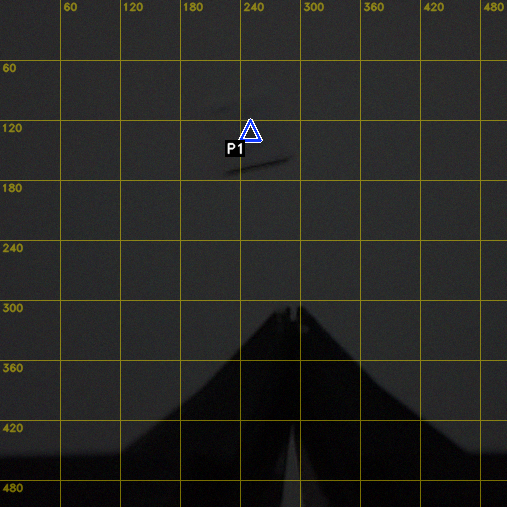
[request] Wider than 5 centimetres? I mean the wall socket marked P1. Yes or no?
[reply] yes
